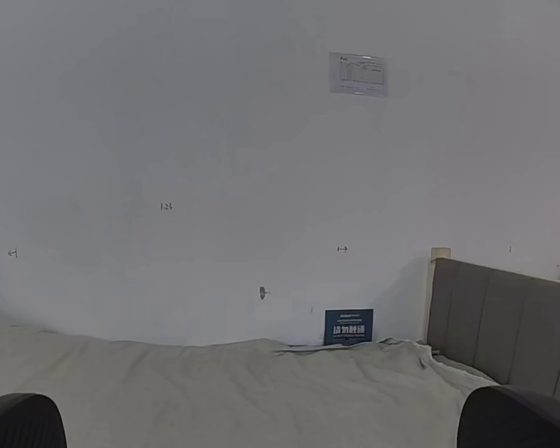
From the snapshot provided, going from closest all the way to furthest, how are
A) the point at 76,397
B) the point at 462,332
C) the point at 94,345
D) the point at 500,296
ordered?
the point at 76,397
the point at 500,296
the point at 462,332
the point at 94,345

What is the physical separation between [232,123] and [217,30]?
0.378 meters

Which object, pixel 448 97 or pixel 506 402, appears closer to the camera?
pixel 506 402

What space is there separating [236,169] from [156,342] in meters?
0.671

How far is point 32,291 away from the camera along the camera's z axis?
1117mm

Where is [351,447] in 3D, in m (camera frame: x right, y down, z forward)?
(0.134, 0.410, 0.558)

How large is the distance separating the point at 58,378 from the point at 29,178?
31.47 inches

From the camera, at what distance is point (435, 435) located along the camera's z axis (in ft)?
1.839

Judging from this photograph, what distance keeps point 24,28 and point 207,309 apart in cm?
141.3

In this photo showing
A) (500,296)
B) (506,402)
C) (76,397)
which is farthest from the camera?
(500,296)

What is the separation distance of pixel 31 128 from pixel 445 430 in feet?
5.243

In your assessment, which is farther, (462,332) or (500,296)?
(462,332)

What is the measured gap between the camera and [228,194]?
1181 millimetres

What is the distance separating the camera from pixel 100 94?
1.138 m

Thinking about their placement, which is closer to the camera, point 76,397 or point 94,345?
point 76,397

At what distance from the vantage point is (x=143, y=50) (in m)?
1.147

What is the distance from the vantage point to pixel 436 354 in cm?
97.7

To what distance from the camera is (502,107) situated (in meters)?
1.266

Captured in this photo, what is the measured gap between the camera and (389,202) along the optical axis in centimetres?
122.7

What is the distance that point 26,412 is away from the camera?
0.215ft

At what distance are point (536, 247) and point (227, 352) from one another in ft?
4.397

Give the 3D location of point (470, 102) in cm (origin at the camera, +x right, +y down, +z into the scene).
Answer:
(77.6, -48.7, 125.2)

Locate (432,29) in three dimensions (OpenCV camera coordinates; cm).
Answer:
(63.7, -79.9, 123.6)
